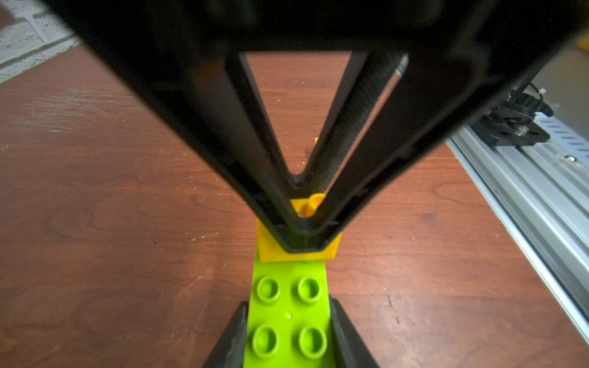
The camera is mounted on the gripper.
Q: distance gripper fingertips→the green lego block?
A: 1.0 cm
